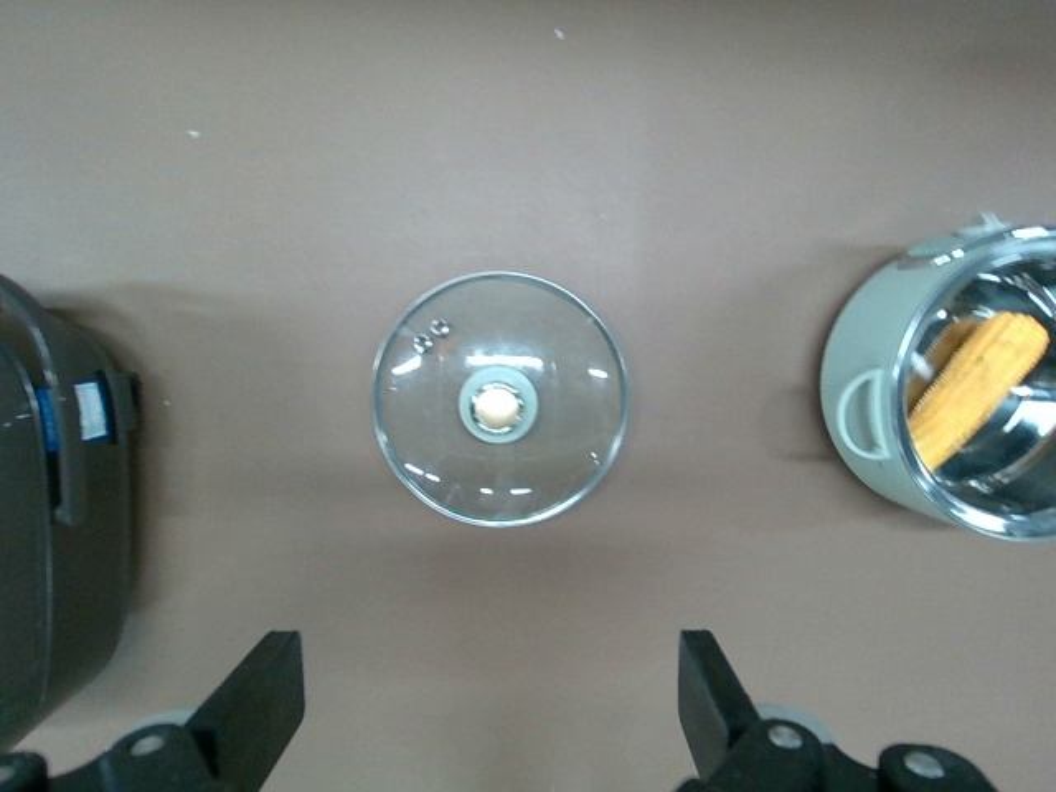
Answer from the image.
If a scanner read the photo column by column starting from the right, which would it reach first: the corn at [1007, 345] or the lid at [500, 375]?
Options: the lid | the corn
Answer:
the corn
If the corn were pulled directly toward the lid, would it move to the right or left in the image?
Options: right | left
Answer:
left
